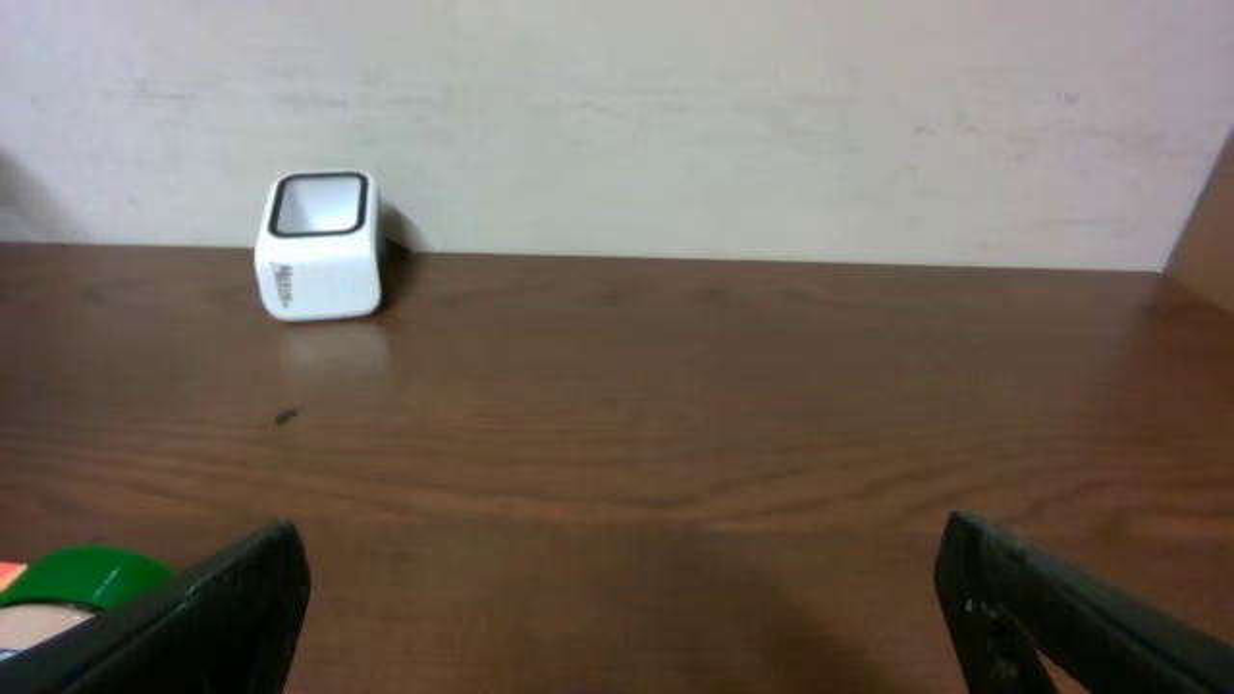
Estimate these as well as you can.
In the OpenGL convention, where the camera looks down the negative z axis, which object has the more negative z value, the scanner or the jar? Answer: the scanner
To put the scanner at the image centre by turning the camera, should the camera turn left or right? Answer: left
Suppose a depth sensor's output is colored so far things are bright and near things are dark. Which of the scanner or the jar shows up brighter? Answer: the scanner
